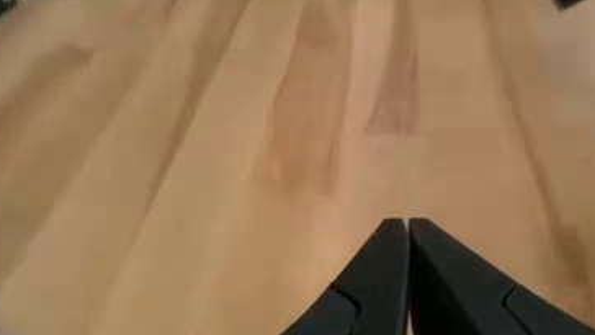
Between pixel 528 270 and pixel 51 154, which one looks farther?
pixel 51 154

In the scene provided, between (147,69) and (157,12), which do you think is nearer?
(147,69)

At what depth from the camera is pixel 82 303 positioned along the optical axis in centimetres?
23.0

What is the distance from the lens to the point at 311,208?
0.255 meters

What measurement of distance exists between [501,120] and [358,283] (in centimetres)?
24.4

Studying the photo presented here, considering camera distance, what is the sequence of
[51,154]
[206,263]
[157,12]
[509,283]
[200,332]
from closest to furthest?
[509,283] → [200,332] → [206,263] → [51,154] → [157,12]

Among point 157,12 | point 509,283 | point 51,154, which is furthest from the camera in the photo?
point 157,12

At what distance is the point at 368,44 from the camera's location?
363mm

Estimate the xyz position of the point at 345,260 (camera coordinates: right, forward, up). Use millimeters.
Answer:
(21, 230, -40)

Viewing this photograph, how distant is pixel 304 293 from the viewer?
21.9cm

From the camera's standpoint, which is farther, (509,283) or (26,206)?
(26,206)

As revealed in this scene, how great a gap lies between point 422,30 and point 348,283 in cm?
32.7

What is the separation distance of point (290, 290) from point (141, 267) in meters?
0.067

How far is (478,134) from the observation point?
283 mm

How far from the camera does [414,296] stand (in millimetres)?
91

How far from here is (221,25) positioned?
1.309 ft

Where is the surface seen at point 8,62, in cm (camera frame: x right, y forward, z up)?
(-19.3, 38.2, 7.1)

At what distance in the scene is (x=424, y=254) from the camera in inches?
3.39

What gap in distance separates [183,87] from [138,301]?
15.6 cm

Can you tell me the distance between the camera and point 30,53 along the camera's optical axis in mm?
390

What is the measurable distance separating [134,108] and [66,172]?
58mm

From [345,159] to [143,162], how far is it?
107 mm

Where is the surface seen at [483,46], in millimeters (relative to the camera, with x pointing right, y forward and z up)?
(127, 349, 83)
